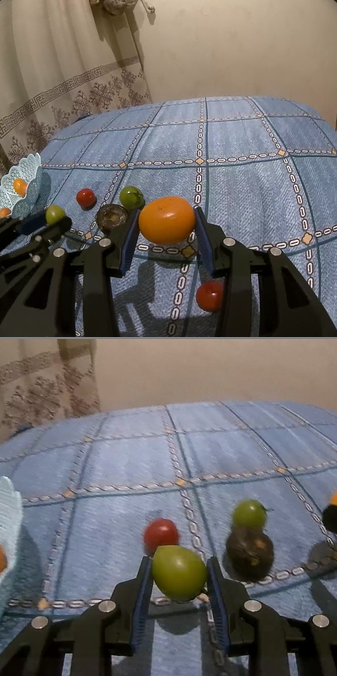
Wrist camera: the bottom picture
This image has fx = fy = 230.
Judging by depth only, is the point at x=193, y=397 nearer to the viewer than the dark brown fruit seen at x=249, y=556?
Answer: nope
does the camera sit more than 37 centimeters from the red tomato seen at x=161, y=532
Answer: nope
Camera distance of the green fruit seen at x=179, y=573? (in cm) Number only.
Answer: 10.6
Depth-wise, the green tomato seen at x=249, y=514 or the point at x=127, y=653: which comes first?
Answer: point at x=127, y=653
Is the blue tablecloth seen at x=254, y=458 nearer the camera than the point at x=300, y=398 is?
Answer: yep
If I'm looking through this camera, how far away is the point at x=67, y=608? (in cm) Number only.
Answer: 14.3
